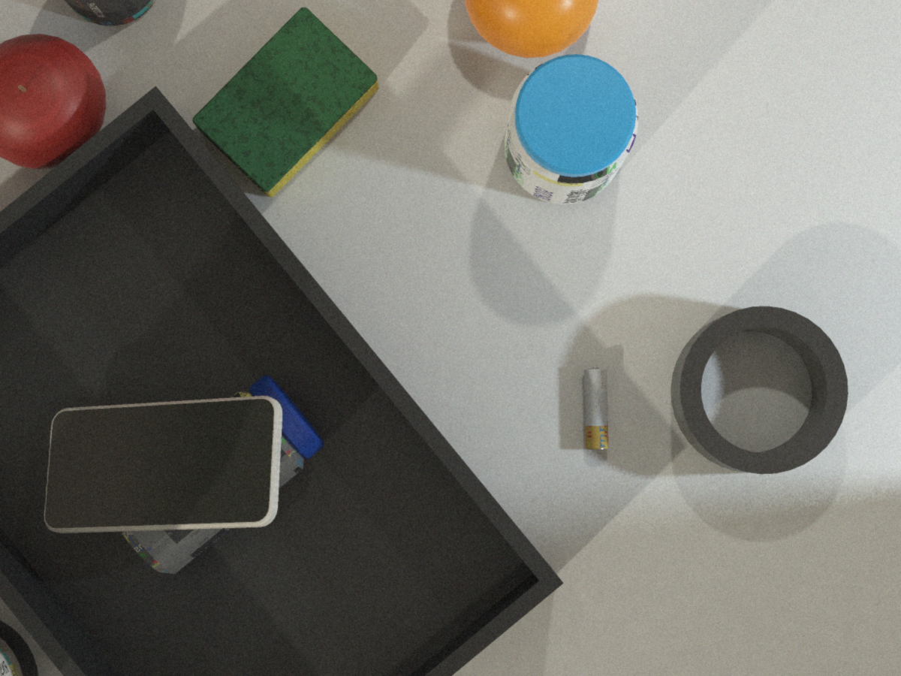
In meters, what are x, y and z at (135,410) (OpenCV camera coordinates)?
(-0.188, 0.043, 1.116)

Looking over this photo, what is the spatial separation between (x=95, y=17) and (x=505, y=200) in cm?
28.0

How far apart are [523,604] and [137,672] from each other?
253 millimetres

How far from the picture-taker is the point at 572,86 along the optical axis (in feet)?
3.498

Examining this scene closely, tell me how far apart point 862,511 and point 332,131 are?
0.408m

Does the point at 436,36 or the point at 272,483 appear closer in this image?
the point at 272,483

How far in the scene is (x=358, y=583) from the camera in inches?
46.02

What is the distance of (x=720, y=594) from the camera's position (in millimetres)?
1171

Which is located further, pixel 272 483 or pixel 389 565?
pixel 389 565

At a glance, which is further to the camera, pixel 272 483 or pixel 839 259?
pixel 839 259

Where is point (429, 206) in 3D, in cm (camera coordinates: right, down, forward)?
(-1.3, -8.3, 118.4)

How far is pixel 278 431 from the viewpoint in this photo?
1077mm

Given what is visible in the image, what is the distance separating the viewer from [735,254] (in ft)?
3.880

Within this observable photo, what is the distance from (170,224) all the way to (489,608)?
313 mm

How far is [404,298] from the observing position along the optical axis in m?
1.181

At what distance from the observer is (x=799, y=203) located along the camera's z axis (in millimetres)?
1184

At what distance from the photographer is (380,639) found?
1167mm
